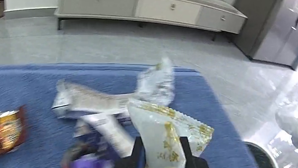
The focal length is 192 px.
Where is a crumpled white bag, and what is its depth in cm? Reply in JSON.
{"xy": [158, 81], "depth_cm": 37.1}
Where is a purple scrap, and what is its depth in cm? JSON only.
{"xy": [88, 167], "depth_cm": 19.7}
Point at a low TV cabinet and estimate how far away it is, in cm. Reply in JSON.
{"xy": [149, 7], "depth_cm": 147.7}
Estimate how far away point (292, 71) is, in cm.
218.7
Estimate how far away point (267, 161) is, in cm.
61.3
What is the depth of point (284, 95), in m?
1.59
